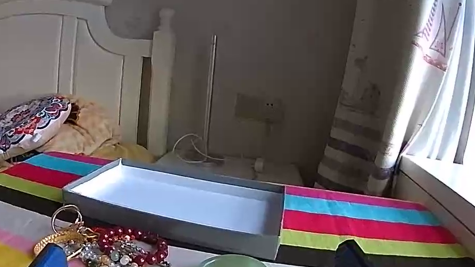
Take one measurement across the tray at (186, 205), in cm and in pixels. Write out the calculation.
Physical size ≈ 31.2 cm
Edge pixels: (67, 184), (281, 223)
Size in the image = √((281 − 67)² + (223 − 184)²) = 218 px
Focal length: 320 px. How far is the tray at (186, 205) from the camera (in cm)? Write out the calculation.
Depth = focal length × physical size ÷ size in the image = 320 × 31.2 ÷ 218 = 45.8 cm
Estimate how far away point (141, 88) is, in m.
1.25
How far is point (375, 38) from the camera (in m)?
0.79
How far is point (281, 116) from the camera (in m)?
1.20
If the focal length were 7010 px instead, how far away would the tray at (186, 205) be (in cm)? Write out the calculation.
Depth = focal length × physical size ÷ size in the image = 7010 × 31.2 ÷ 218 = 1003.3 cm
